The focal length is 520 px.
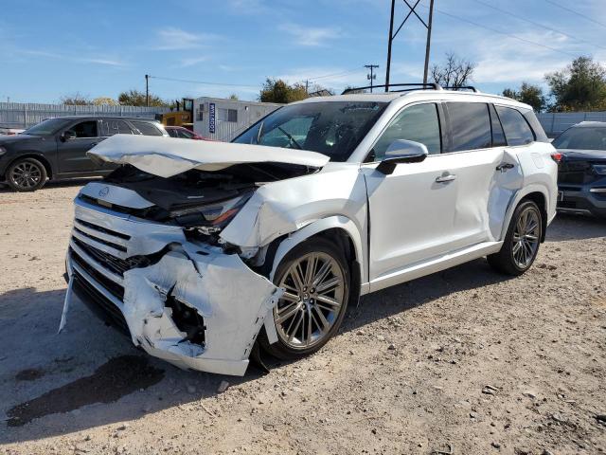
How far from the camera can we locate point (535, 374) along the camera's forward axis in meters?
3.48

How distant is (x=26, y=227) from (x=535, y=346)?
6832mm

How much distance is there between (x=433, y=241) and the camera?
4332 millimetres

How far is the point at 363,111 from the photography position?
13.9ft

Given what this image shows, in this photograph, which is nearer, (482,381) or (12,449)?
(12,449)

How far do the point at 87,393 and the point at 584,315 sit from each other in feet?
13.5

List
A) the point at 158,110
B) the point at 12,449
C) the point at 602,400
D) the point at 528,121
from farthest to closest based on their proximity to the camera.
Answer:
1. the point at 158,110
2. the point at 528,121
3. the point at 602,400
4. the point at 12,449

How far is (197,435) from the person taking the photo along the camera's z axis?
108 inches

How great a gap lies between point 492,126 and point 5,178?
970 centimetres

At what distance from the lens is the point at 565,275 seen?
582cm

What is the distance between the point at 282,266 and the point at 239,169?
687 mm

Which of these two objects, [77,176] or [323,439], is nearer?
[323,439]

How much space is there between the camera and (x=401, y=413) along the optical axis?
300 cm

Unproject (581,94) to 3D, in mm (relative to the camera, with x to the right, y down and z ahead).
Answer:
(30583, -14591, 56688)

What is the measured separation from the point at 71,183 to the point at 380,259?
10.8 meters

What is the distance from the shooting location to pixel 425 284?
5332 millimetres

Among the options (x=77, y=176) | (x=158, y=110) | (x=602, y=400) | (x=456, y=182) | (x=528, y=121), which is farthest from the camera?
(x=158, y=110)

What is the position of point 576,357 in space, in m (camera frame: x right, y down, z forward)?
(1.99, 0.95, 3.76)

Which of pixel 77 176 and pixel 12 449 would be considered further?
pixel 77 176

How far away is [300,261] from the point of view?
10.9 ft

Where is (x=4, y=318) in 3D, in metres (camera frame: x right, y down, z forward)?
(-2.40, 0.73, 4.14)

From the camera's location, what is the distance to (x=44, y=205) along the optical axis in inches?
369

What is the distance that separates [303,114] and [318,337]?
6.78ft
